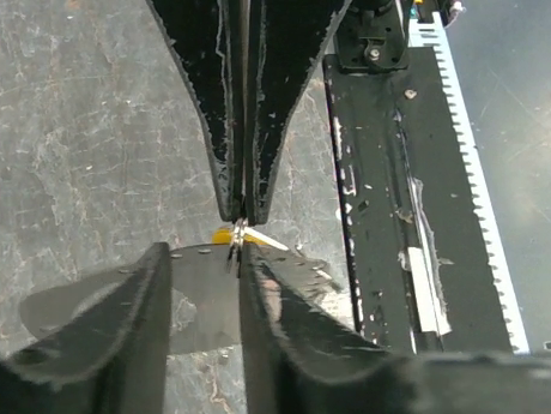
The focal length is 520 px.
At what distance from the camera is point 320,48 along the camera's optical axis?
9.3 centimetres

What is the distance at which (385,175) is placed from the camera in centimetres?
47.9

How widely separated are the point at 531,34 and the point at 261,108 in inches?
21.97

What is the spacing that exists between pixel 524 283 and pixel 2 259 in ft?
1.41

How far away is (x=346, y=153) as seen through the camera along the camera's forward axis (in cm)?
48.6

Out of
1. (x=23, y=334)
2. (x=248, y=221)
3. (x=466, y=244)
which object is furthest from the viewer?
(x=466, y=244)

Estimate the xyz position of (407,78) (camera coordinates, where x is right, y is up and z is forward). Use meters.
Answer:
(0.129, 0.127, 0.528)

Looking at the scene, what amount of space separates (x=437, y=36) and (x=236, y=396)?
410mm

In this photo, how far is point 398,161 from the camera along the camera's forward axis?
19.13 inches

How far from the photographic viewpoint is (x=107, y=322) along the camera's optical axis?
0.288ft

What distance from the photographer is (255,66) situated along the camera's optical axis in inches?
3.79

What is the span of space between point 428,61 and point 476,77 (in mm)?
48

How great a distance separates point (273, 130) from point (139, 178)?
366 millimetres

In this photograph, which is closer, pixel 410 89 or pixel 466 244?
pixel 466 244

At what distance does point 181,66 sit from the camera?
9.7 cm

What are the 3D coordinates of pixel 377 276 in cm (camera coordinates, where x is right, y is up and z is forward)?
(8.1, -5.6, 43.8)

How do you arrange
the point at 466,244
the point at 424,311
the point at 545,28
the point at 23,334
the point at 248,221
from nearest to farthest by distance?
the point at 248,221 < the point at 23,334 < the point at 424,311 < the point at 466,244 < the point at 545,28

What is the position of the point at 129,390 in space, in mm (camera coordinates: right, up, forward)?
(-20, -25, 70)

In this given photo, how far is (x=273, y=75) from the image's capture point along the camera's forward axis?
0.10m

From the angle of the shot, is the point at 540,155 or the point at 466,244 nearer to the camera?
the point at 466,244

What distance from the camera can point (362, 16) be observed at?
54.2 centimetres

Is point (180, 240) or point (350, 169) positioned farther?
point (350, 169)

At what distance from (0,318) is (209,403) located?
0.18m
